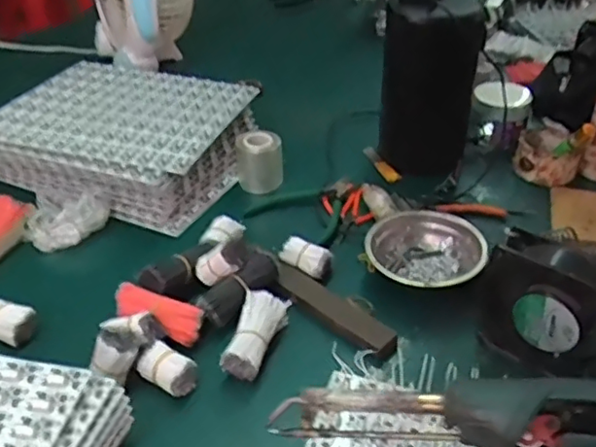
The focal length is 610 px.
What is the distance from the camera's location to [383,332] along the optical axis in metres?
0.580

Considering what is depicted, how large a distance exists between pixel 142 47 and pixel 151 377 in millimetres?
696

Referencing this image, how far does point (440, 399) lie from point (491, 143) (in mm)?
652

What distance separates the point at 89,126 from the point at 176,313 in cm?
34.1

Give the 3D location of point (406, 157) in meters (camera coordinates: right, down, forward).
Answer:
(0.150, -0.090, 0.839)

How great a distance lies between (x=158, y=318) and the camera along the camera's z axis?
59.7 centimetres

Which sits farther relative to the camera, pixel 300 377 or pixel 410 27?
pixel 410 27

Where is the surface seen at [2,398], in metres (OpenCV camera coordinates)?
(-0.216, 0.129, 0.453)

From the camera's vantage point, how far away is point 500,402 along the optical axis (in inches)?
12.08

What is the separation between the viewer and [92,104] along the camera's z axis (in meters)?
0.872

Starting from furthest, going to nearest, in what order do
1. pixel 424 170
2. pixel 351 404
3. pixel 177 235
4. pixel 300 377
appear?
pixel 424 170 > pixel 177 235 > pixel 300 377 > pixel 351 404

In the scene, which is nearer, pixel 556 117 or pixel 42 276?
pixel 42 276

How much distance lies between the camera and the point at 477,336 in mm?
587

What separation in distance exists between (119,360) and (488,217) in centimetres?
47.3

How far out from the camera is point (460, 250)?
0.685 meters

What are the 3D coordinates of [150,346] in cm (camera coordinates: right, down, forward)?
(-13.5, 11.3, 56.3)

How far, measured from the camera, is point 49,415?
0.443m

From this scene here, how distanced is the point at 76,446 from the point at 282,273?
0.274 m

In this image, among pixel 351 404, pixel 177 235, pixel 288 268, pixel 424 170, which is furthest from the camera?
pixel 424 170

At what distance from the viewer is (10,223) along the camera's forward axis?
2.441 ft

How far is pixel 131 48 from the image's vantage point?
3.552 ft

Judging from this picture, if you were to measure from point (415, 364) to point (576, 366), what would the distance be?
14.4 centimetres
